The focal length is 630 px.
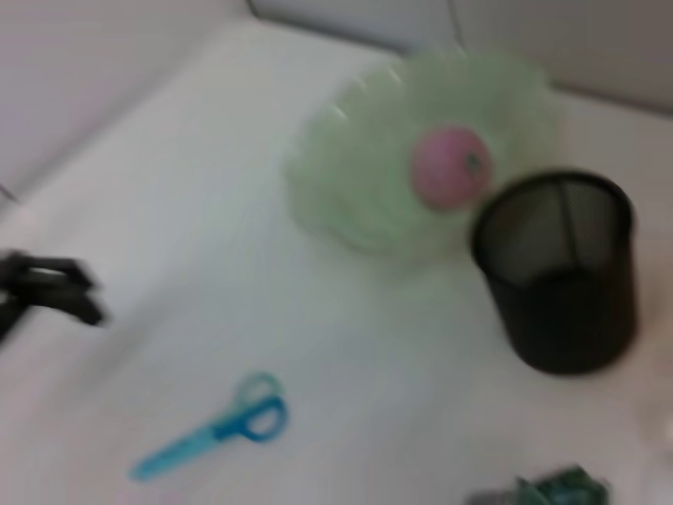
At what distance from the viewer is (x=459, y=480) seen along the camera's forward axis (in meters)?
0.376

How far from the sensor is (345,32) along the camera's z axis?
0.750 metres

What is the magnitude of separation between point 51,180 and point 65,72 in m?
0.137

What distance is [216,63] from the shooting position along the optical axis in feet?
2.765

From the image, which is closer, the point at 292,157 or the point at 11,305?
the point at 11,305

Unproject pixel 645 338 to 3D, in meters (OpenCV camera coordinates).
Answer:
(0.181, 0.051, 0.386)

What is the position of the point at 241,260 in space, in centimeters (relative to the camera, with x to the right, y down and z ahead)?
(-9.2, 0.6, 57.5)

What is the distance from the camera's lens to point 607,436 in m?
0.360

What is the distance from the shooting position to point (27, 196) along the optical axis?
2.658ft

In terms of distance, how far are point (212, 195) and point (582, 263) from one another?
38.2 cm

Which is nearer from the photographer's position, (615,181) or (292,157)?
(615,181)

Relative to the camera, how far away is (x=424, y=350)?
0.440 m

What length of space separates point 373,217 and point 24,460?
349 mm

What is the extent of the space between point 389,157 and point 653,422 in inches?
12.20

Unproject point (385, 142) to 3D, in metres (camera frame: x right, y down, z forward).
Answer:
(0.038, -0.101, 0.577)

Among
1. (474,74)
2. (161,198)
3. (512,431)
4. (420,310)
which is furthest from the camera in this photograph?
(161,198)

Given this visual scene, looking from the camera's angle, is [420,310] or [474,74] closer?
[420,310]

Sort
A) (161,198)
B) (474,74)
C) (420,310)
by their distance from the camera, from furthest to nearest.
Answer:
(161,198)
(474,74)
(420,310)

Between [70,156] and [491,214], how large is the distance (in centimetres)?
64.8

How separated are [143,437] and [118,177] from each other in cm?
36.5

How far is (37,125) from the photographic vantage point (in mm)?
783

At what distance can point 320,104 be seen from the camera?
2.250 feet

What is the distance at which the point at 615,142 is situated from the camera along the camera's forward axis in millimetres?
494
